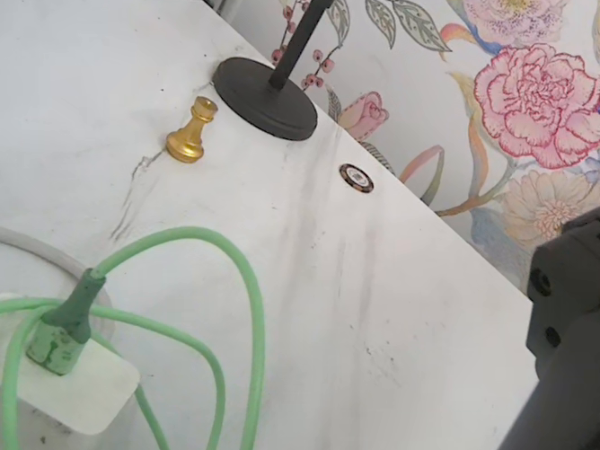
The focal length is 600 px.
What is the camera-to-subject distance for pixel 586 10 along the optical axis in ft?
1.990

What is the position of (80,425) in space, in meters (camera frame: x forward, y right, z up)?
(0.204, -0.063, -0.056)

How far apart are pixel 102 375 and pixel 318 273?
267 millimetres

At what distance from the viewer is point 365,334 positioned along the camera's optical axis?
1.468 feet

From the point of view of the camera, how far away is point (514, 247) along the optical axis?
70.7cm

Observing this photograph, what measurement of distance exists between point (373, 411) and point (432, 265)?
0.211 metres

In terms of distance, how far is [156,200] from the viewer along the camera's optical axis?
44.1 centimetres

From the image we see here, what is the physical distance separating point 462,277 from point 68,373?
0.444m

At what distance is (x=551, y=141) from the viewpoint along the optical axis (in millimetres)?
658

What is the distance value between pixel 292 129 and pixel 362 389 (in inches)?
11.04

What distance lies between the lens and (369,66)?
0.755 meters

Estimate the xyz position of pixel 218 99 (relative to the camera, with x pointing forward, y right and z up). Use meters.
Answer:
(0.593, -0.071, 0.113)

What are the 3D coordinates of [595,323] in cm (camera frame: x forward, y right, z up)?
(12.2, 6.4, -2.0)

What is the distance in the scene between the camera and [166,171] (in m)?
0.472

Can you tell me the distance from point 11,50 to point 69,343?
1.113 feet

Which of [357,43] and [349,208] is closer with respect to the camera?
[349,208]

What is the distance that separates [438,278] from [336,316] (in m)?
0.155

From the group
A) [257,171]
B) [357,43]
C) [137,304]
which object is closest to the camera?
[137,304]

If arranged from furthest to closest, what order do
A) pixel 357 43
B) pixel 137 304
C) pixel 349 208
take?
pixel 357 43 > pixel 349 208 > pixel 137 304

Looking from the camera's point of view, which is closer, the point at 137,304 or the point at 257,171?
the point at 137,304

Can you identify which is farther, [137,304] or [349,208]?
[349,208]

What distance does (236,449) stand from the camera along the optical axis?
32.6 cm

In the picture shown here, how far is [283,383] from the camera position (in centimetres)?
37.6
